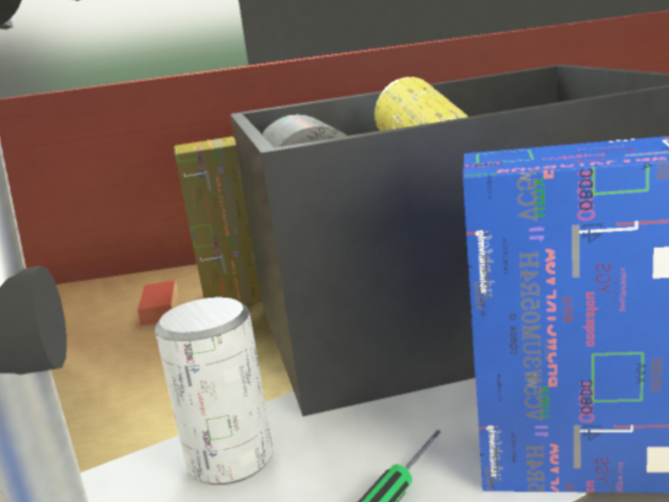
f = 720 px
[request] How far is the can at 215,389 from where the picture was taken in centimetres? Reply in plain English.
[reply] Roughly 48.7 centimetres from the viewpoint.
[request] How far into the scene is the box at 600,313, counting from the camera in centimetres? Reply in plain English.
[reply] 41.8 centimetres, roughly.
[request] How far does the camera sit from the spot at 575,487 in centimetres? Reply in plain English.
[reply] I'd estimate 46.0 centimetres.
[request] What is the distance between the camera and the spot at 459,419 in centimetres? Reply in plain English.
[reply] I'd estimate 55.9 centimetres.
